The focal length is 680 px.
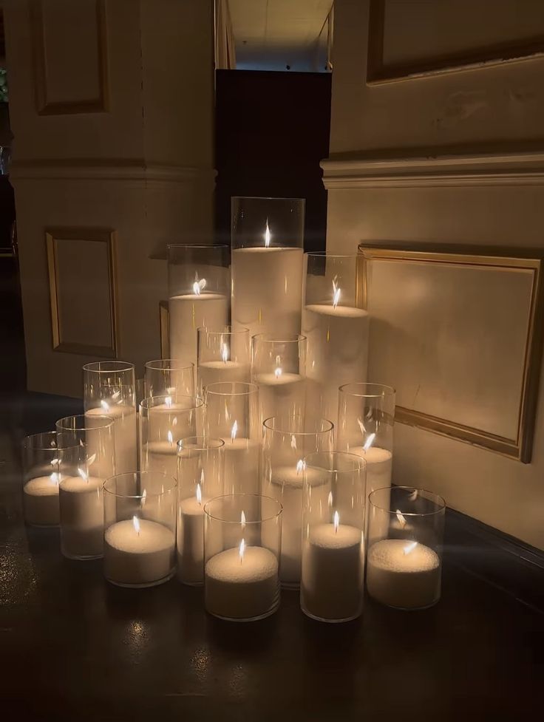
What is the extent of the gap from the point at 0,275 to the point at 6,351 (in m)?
2.09

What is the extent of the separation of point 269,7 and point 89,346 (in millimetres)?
3422

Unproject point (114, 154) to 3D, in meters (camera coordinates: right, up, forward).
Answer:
(-0.41, 0.54, 1.76)

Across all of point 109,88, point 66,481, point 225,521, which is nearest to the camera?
point 225,521

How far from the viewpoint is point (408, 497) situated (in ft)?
3.58

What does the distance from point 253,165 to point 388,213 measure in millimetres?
870

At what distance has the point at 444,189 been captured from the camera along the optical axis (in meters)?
1.18

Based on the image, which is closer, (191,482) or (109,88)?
(191,482)

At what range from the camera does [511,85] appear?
1057 mm

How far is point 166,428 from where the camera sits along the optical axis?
119cm

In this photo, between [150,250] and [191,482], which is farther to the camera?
[150,250]

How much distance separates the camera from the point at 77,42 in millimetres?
1732

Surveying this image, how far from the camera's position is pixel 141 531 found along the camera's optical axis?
3.43 ft

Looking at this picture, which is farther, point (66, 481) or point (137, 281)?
point (137, 281)

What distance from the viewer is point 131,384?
130 cm

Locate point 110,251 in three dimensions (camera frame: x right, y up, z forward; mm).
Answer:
(-434, 294, 1817)

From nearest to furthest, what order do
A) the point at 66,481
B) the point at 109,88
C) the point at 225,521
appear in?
the point at 225,521 → the point at 66,481 → the point at 109,88

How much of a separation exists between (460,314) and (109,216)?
1.03m

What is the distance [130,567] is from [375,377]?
23.9 inches

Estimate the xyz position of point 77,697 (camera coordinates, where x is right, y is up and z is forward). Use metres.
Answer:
(-0.23, -0.40, 0.81)

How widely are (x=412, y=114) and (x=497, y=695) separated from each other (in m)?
0.94

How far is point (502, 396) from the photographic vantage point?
1.13 m

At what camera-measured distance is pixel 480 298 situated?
1146 mm
